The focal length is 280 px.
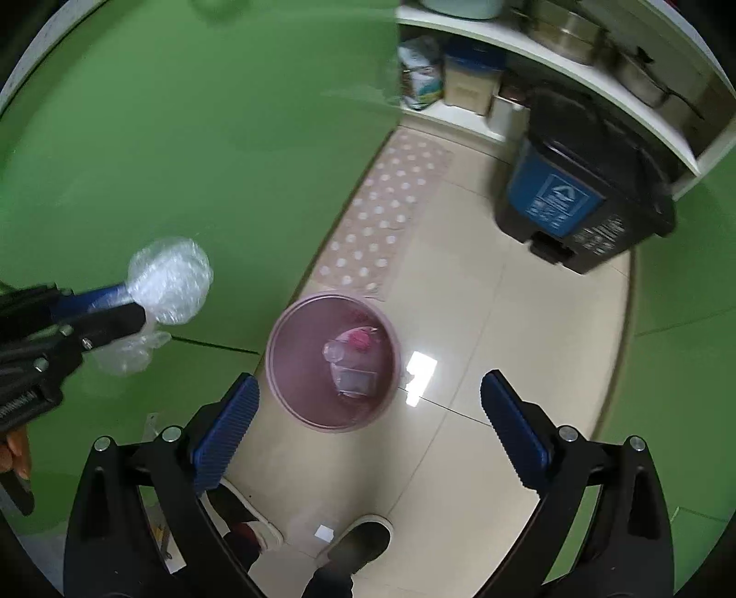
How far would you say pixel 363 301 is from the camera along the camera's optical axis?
40.6cm

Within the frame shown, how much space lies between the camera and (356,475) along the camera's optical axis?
0.604 meters

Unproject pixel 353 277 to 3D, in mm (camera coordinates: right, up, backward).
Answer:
(-35, 53, -732)

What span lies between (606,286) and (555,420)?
437 millimetres

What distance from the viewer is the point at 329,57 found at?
1.153ft

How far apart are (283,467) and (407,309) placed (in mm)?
528

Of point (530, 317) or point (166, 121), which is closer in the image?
point (166, 121)

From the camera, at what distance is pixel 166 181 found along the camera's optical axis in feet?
0.757

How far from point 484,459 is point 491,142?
913mm

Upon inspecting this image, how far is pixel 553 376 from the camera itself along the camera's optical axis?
2.000 feet

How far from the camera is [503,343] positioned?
25.57 inches

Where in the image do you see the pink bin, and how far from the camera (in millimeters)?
[334, 361], 555 millimeters

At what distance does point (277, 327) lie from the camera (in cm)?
43.1

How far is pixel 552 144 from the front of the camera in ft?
1.207

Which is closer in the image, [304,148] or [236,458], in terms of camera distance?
[304,148]

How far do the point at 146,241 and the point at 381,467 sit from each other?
663 mm

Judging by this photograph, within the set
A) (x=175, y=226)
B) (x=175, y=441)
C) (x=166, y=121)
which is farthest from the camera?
(x=175, y=226)

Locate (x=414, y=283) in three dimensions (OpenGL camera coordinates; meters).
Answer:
(0.120, 0.038, -0.712)
